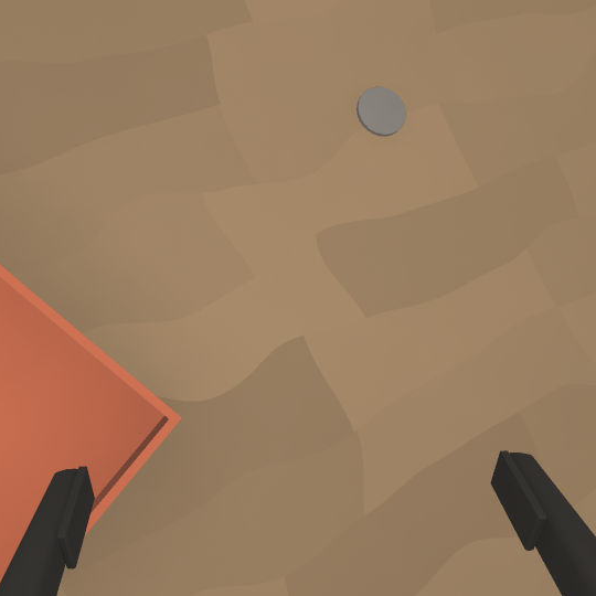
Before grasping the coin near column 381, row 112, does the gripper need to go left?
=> Nope
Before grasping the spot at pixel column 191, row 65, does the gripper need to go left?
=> Yep
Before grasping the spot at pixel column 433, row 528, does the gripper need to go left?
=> Nope
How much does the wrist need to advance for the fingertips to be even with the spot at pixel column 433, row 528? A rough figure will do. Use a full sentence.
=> The remaining forward travel before the fingers are even with the spot at pixel column 433, row 528 is 5 cm.
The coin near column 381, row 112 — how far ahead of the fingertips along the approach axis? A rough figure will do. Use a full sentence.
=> Along where the gripper points, the separation between its tips and the coin near column 381, row 112 is 15 cm.
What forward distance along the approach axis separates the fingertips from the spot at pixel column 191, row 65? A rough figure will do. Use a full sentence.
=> In the gripper's forward direction, the gap from the tips to the spot at pixel column 191, row 65 measures 15 cm.
